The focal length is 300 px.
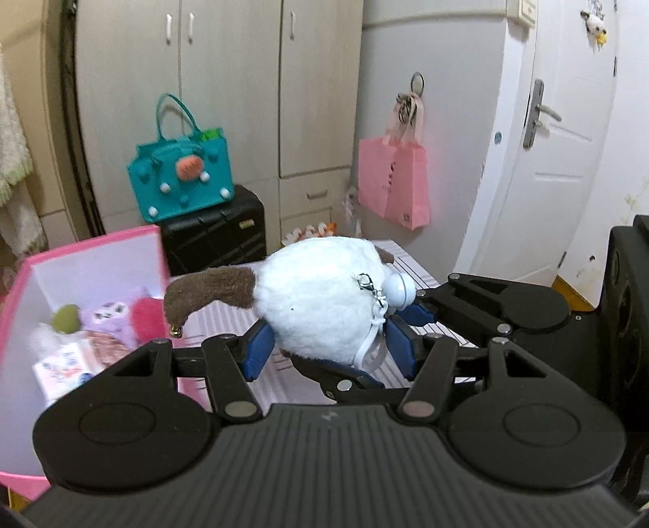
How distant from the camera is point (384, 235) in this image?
121.1 centimetres

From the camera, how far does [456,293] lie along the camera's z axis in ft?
0.580

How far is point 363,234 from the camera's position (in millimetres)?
1321

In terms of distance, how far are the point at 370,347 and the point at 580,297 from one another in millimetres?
1756

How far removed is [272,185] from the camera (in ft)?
3.791

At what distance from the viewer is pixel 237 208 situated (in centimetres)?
89.9

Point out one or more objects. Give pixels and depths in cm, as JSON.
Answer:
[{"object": "white door", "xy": [568, 142], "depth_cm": 80.5}, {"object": "pink paper bag", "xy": [394, 183], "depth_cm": 97.6}, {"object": "pink storage box", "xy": [93, 260], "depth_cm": 29.8}, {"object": "white plush toy", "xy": [321, 297], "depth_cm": 13.5}, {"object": "black case", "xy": [215, 236], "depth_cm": 88.0}, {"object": "teal felt handbag", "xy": [183, 175], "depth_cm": 74.4}]

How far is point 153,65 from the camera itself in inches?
27.14

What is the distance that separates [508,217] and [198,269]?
1.018 m

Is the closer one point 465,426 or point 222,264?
point 465,426

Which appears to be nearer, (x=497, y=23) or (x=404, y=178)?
(x=497, y=23)

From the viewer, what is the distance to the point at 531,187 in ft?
2.757

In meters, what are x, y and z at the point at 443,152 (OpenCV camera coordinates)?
(0.349, -0.297, 0.832)

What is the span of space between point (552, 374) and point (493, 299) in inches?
3.77

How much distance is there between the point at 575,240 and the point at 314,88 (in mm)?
1495

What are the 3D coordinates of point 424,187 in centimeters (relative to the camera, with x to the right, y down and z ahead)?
(29.9, -19.9, 89.7)

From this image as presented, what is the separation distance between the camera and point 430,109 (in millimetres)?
836

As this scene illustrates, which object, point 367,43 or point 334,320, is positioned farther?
point 367,43
